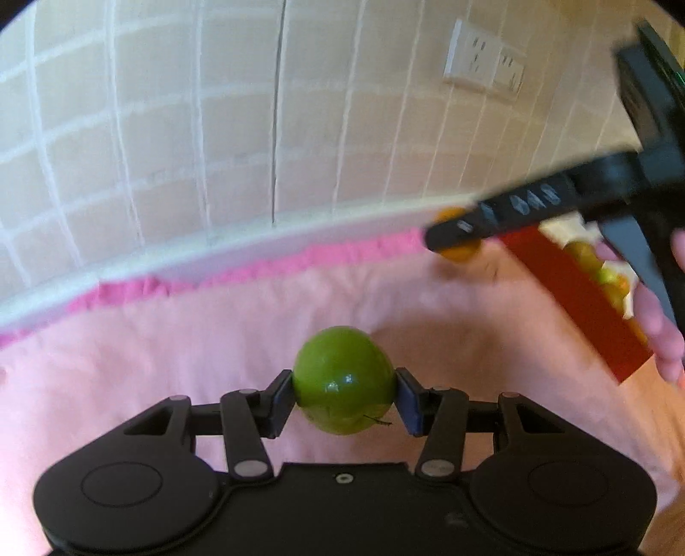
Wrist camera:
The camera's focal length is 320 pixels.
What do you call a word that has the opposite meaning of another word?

An antonym

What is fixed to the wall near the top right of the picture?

A white electrical outlet

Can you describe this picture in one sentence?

A black gripper holds a round green fruit above a pink cloth, while a hand at the right holds another black device near a small orange fruit and a red box of fruit.

Tell me the distance from the viewpoint to the white socket plate @ (483, 64). In millimeters, please. Just the number.

319

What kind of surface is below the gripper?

It is a surface covered with a pale pink cloth that has a brighter pink edge.

